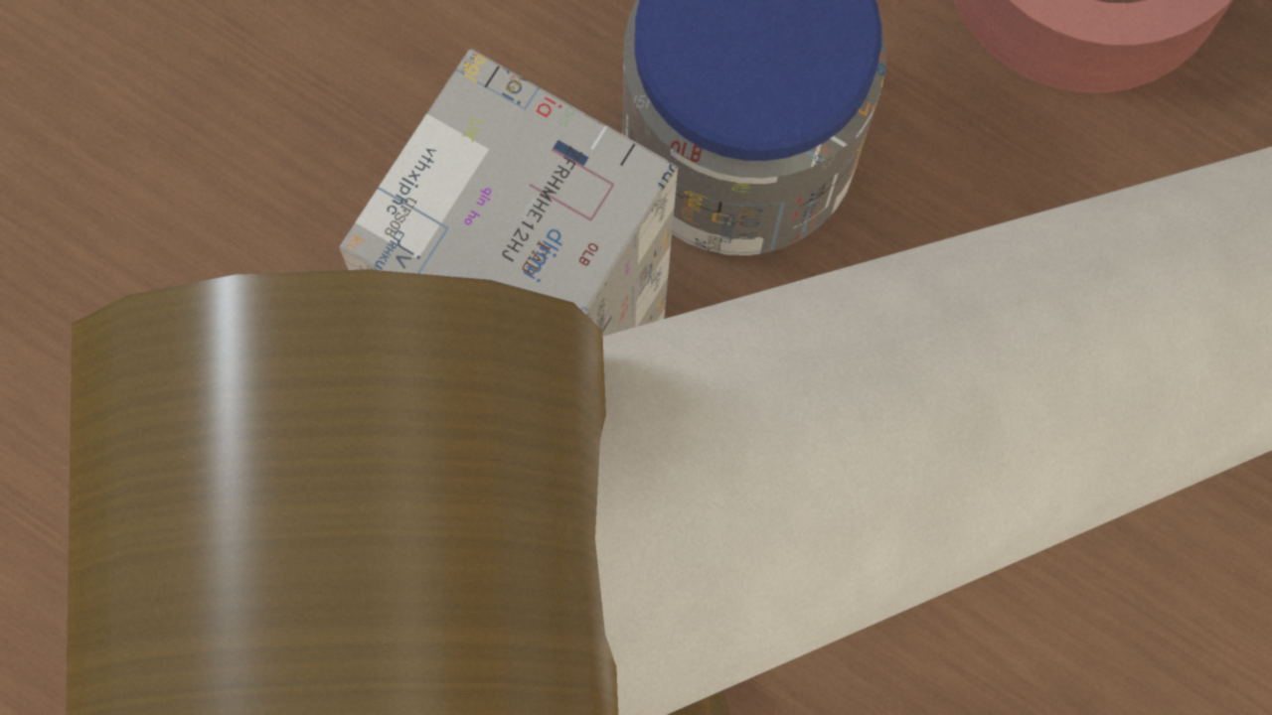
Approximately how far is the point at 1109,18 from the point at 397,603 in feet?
1.648

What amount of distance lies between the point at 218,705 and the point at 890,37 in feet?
1.768

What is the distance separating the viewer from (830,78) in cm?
71.5

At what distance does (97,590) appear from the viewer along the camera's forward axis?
0.377 meters

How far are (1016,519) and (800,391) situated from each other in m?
0.068

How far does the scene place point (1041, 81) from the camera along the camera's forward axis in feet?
2.743

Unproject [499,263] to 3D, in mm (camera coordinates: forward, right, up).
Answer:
(630, -38, 26)

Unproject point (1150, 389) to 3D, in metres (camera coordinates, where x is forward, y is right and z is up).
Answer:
(0.502, 0.114, -0.007)

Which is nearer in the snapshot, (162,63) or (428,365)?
(428,365)

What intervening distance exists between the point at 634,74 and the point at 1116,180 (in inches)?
7.95

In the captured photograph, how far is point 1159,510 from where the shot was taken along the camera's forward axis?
31.51 inches

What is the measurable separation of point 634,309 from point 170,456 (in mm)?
356

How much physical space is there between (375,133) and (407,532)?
18.99 inches

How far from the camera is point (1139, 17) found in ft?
2.601

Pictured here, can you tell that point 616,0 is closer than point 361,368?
No

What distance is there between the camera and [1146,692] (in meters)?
0.785

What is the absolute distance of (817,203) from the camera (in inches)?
30.65

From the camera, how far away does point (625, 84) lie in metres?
0.746

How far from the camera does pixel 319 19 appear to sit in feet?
2.757

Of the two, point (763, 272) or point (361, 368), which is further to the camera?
point (763, 272)

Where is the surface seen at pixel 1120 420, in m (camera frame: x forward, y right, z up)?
(0.494, 0.105, -0.014)
